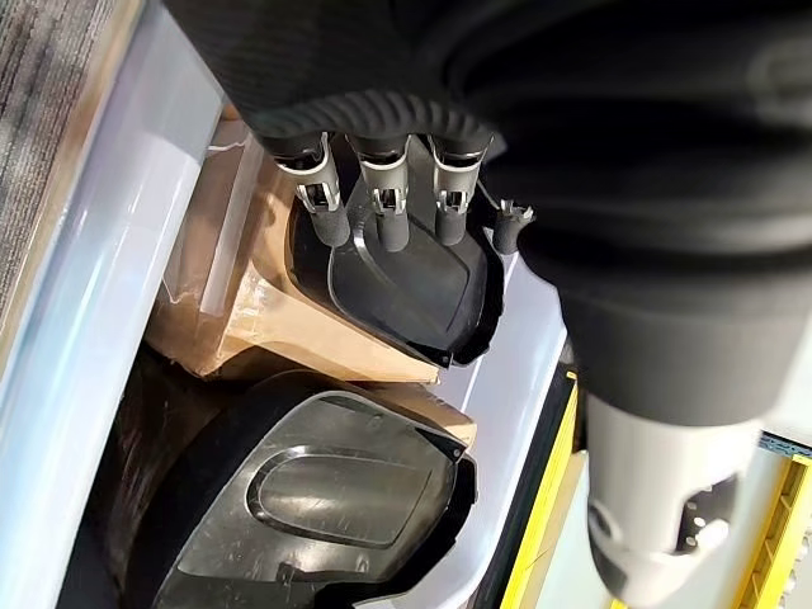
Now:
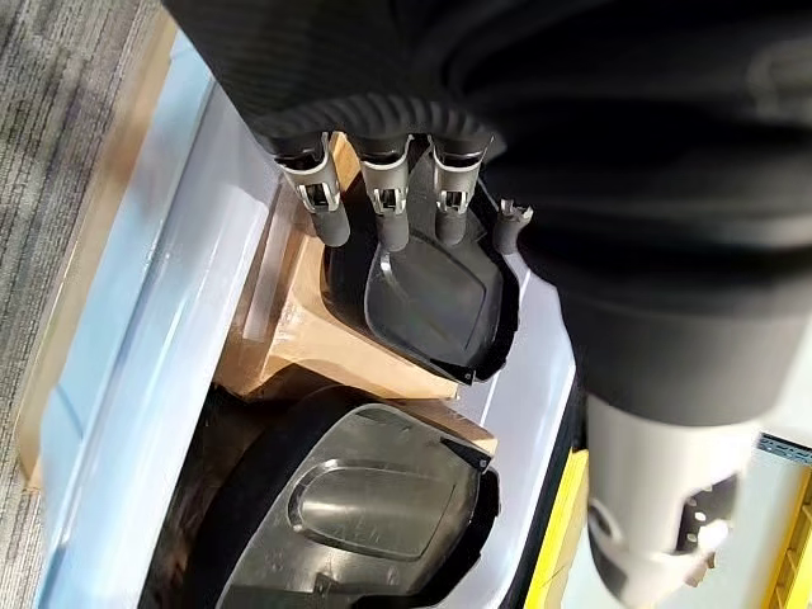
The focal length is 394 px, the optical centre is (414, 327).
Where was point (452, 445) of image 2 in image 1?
[425, 434]
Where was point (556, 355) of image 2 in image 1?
[540, 341]
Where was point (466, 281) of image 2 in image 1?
[448, 262]
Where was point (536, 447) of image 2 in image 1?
[516, 433]
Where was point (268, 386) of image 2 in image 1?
[228, 365]
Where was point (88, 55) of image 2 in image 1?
[57, 14]
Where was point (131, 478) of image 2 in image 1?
[43, 456]
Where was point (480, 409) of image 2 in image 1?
[461, 393]
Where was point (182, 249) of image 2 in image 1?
[99, 201]
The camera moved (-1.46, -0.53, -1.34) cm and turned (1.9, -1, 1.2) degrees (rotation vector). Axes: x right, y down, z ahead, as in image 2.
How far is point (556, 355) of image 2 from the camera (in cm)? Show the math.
In image 1: (540, 341)
Lens distortion: small
With the camera's turn undone = (540, 341) rotated by (-1.9, 1, -1.2) degrees = (548, 351)
Shift in x = 548 − 556 = -8 px, too small to triangulate
Depth ≈ 50.1 cm
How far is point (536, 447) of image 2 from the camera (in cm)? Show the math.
In image 1: (516, 433)
Lens distortion: small
With the camera's turn undone = (516, 433) rotated by (-1.9, 1, -1.2) degrees = (527, 445)
Shift in x = 527 − 536 = -9 px, too small to triangulate
Depth ≈ 48.7 cm
